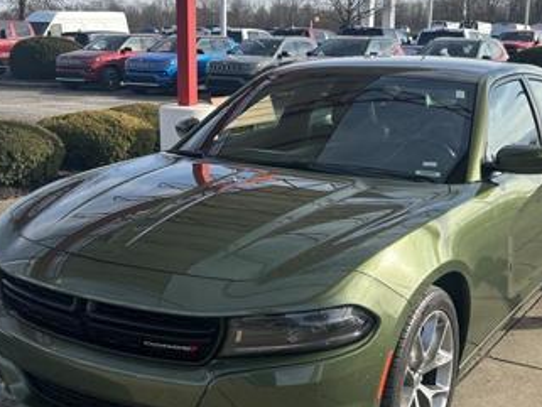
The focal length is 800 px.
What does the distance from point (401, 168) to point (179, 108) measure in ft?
19.5

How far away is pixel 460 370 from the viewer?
11.3 feet

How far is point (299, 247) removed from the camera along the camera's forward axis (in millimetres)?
2861

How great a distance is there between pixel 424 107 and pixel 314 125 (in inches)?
22.1

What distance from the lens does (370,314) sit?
8.82 ft

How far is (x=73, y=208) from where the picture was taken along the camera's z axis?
340 centimetres

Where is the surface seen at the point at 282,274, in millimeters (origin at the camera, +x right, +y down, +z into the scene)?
(39, 240, 2697)

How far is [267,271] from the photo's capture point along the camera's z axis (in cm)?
271

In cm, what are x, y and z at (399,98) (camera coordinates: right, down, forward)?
(66, -54, 415)

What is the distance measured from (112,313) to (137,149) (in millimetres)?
7352

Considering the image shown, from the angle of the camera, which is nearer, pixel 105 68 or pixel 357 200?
pixel 357 200

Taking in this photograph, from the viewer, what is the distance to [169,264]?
276 cm

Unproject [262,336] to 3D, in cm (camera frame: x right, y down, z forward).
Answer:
(-3, 43, 257)

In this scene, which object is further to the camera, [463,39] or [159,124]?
[463,39]

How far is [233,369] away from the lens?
8.37ft

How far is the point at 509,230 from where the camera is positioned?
3.82 m

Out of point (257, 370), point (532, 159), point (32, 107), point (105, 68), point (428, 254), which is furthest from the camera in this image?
point (105, 68)

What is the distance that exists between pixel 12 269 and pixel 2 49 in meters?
24.5

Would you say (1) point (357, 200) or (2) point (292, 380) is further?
(1) point (357, 200)

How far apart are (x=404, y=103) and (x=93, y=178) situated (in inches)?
63.5

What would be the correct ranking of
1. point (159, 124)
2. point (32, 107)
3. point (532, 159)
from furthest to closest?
point (32, 107)
point (159, 124)
point (532, 159)

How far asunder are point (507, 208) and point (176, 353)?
1909 millimetres

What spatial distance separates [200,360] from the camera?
8.53 feet
